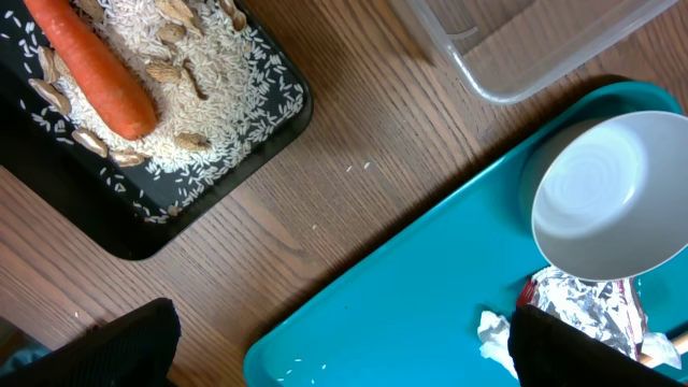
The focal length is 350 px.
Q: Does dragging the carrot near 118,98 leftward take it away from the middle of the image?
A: yes
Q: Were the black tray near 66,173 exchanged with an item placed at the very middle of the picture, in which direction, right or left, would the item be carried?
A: left
